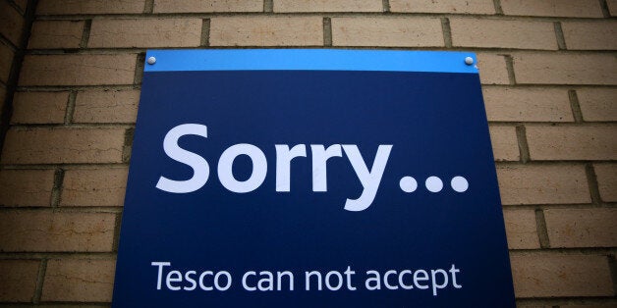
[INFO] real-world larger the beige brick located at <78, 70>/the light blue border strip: The light blue border strip.
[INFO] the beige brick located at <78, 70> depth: 732 mm.
